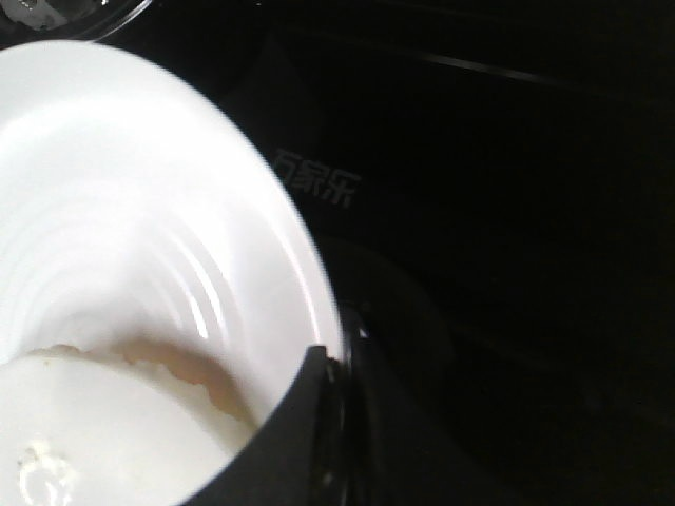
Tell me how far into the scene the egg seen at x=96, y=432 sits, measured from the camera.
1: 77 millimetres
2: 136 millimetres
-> 2: 136 millimetres
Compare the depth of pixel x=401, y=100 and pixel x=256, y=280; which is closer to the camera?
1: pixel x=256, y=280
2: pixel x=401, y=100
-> 1: pixel x=256, y=280
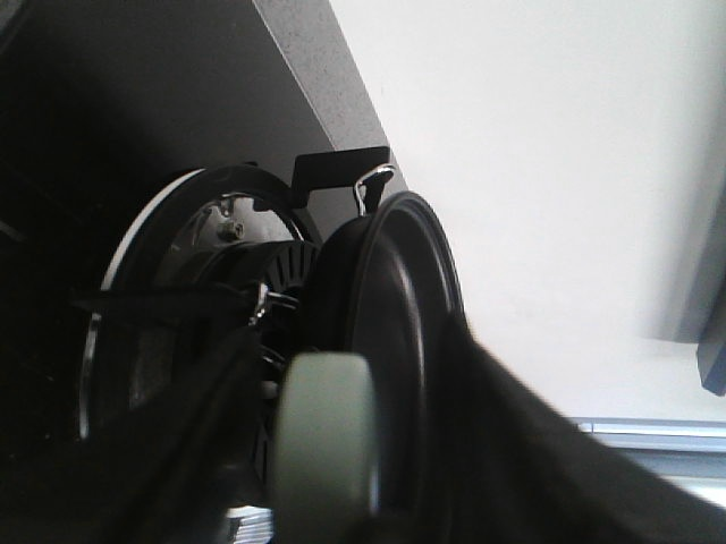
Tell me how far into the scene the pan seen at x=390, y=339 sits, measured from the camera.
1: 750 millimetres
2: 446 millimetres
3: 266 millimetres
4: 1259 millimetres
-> 3: 266 millimetres
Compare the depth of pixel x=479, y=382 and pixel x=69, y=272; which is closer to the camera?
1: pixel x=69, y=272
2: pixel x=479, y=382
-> 2: pixel x=479, y=382
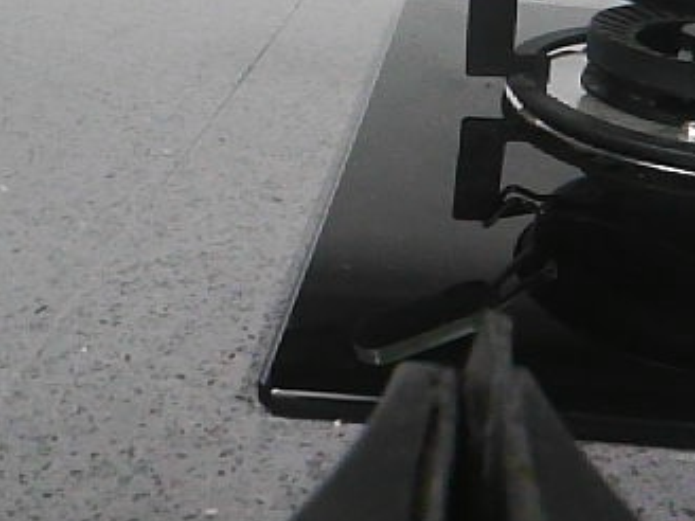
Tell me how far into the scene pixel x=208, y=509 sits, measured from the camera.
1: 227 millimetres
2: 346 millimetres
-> 1: 227 millimetres
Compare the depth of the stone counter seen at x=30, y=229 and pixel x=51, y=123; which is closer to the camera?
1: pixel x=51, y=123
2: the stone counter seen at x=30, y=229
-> 2: the stone counter seen at x=30, y=229
